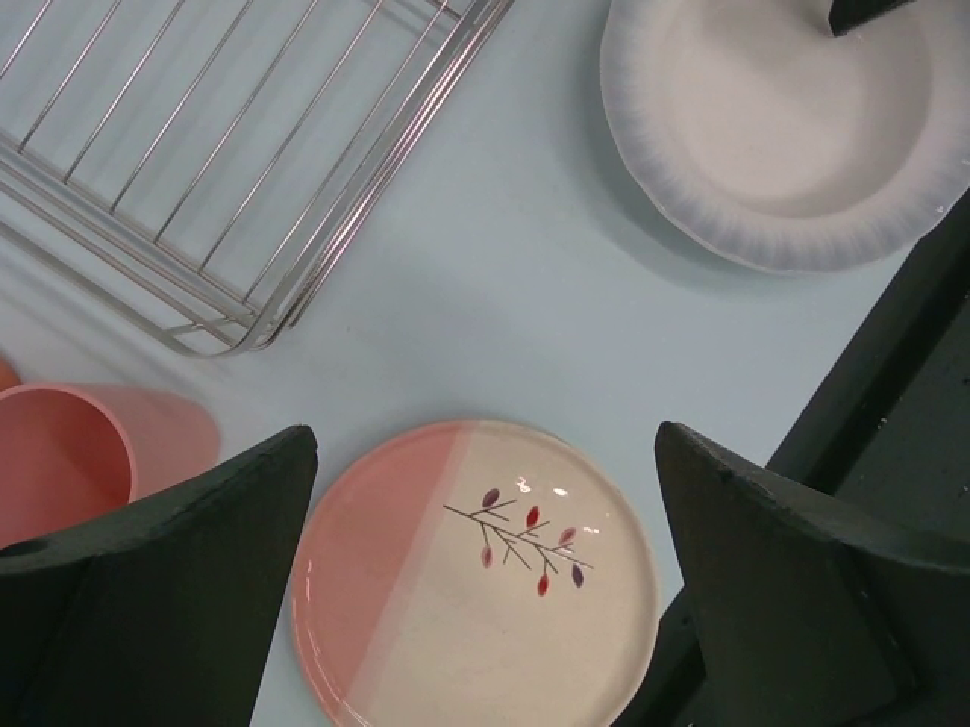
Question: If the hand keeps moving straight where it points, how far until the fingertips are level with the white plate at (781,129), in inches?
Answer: 9.5 inches

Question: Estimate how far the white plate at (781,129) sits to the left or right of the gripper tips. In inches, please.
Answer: 6.7 inches to the right

